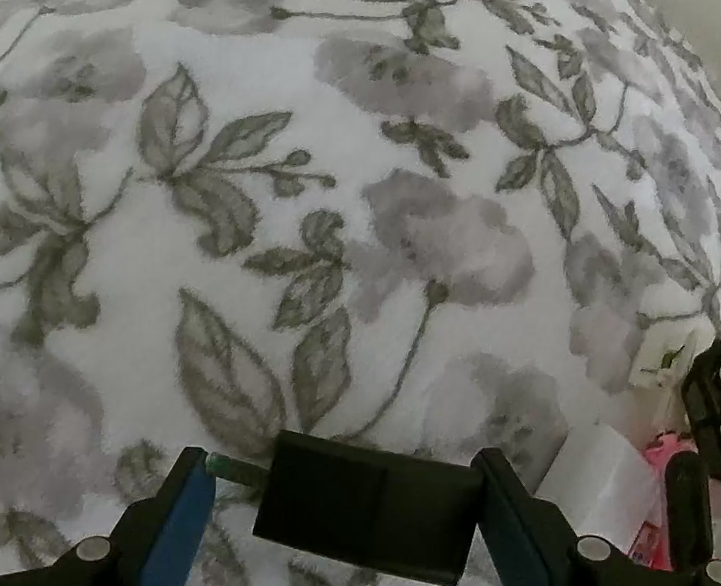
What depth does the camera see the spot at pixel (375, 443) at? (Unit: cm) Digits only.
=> 14.1
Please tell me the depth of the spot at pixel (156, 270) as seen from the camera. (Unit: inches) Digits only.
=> 5.4
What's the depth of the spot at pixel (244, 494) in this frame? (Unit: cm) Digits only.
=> 12.7
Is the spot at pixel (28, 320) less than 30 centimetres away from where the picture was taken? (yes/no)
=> Yes
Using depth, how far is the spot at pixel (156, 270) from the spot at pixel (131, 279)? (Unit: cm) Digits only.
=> 0.9
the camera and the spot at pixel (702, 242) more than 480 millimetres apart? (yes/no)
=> No
